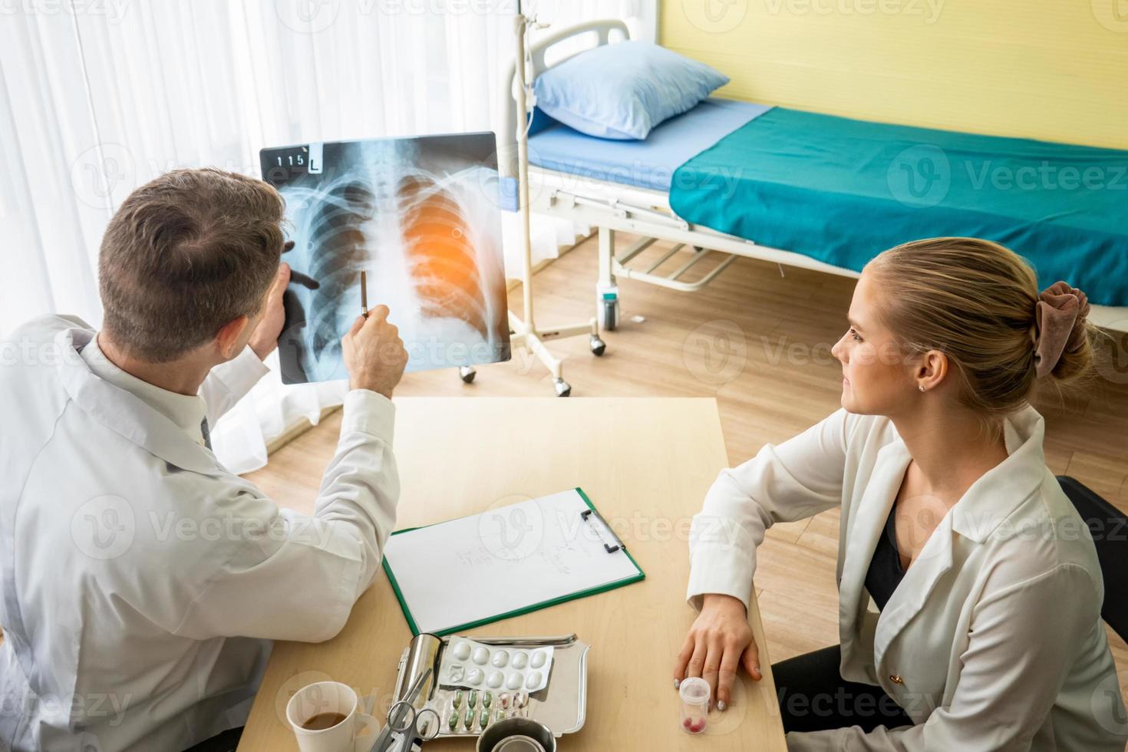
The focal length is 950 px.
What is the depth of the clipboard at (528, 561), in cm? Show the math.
Edge pixels: (393, 591), (612, 531)
True size ≈ 32.0 cm
Apparent size = √((612 - 393)² + (591 - 531)²) = 227 px
Depth = focal length · true size / apparent size = 950 · 32.0 / 227 = 133.9 cm
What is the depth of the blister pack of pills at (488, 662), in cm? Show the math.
Edge pixels: (440, 661), (550, 672)
True size ≈ 13.3 cm
Apparent size = √((550 - 440)² + (672 - 661)²) = 111 px
Depth = focal length · true size / apparent size = 950 · 13.3 / 111 = 113.8 cm
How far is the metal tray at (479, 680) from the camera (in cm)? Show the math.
Edge pixels: (394, 688), (586, 689)
True size ≈ 22.6 cm
Apparent size = √((586 - 394)² + (689 - 688)²) = 192 px
Depth = focal length · true size / apparent size = 950 · 22.6 / 192 = 111.8 cm
